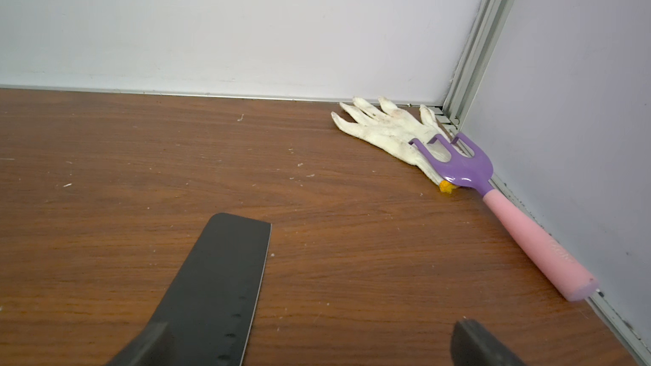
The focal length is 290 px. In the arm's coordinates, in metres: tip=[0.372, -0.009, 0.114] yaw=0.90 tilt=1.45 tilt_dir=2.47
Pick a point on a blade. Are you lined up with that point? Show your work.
Blade: at (219, 299)
Going straight down, the gripper lands: below the image
Gap right in the image ≈ -0.055 m
Gap up in the image ≈ 0.070 m
Image right, in the arm's axes = (cos(yaw), sin(yaw)) = (cos(0.90), sin(0.90)) = (0.622, 0.783)
Image up, in the arm's axes = (-sin(yaw), cos(yaw)) = (-0.783, 0.622)
Move = gap right · image right + gap up · image up = -0.055 · (0.622, 0.783) + 0.070 · (-0.783, 0.622) = (-0.089, 0.000) m
Target = tip + move = (0.372, -0.009) + (-0.089, 0.000) = (0.283, -0.009) m
Length of the move = √((-0.089)² + 0.000²) = 0.089 m
Lined up (within 0.02 m)? 0.089 ≥ 0.02, so no
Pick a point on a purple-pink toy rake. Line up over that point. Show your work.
Purple-pink toy rake: at (512, 224)
Going straight down, the gripper lands: below the image
Gap right in the image ≈ 0.205 m
Gap up in the image ≈ 0.151 m
Image right, in the arm's axes = (cos(yaw), sin(yaw)) = (cos(0.90), sin(0.90)) = (0.622, 0.783)
Image up, in the arm's axes = (-sin(yaw), cos(yaw)) = (-0.783, 0.622)
Move = gap right · image right + gap up · image up = 0.205 · (0.622, 0.783) + 0.151 · (-0.783, 0.622) = (0.009, 0.254) m
Target = tip + move = (0.372, -0.009) + (0.009, 0.254) = (0.381, 0.245) m
Length of the move = √(0.009² + 0.254²) = 0.254 m
Lined up before the move (within 0.02 m)? 0.254 ≥ 0.02, so no
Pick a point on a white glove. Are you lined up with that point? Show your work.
White glove: at (383, 131)
Going straight down, the gripper lands: below the image
Gap right in the image ≈ 0.116 m
Gap up in the image ≈ 0.311 m
Image right, in the arm's axes = (cos(yaw), sin(yaw)) = (cos(0.90), sin(0.90)) = (0.622, 0.783)
Image up, in the arm's axes = (-sin(yaw), cos(yaw)) = (-0.783, 0.622)
Move = gap right · image right + gap up · image up = 0.116 · (0.622, 0.783) + 0.311 · (-0.783, 0.622) = (-0.171, 0.284) m
Target = tip + move = (0.372, -0.009) + (-0.171, 0.284) = (0.201, 0.275) m
Length of the move = √((-0.171)² + 0.284²) = 0.332 m
Lined up (within 0.02 m)? 0.332 ≥ 0.02, so no
